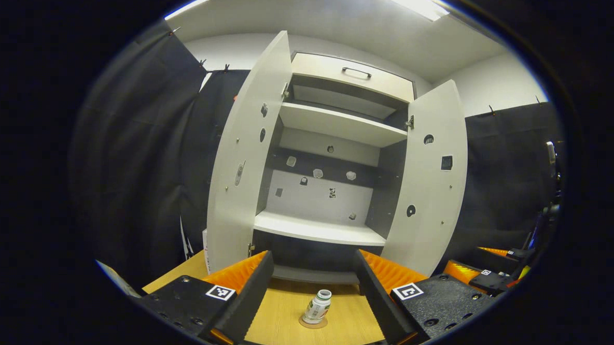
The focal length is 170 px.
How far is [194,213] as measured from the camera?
0.886 metres

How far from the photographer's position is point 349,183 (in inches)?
30.71

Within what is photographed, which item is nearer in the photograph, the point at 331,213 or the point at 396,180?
the point at 396,180

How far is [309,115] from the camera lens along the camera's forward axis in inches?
22.30

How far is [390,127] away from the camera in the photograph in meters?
0.510

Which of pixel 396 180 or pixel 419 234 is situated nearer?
pixel 419 234

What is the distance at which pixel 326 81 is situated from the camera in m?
0.529

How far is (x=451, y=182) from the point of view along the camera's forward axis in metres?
0.273

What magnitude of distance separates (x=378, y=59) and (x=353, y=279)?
212.9 cm

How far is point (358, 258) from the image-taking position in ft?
0.412

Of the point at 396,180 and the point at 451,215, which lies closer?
the point at 451,215

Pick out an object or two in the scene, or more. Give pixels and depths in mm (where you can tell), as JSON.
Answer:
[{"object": "wooden table", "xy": [279, 322]}, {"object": "small white bottle", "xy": [316, 307]}, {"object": "white cabinet", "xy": [321, 228], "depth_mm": 589}, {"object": "handle", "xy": [357, 72], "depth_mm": 503}]

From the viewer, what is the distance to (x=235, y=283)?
79mm

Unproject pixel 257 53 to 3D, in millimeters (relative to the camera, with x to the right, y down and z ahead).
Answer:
(-454, -1185, 1049)

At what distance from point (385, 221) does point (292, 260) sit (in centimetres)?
41.0

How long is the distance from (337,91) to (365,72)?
0.482 feet

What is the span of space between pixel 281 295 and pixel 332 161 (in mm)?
716

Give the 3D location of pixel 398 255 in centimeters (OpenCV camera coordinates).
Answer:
(27.4, 28.6, 38.8)
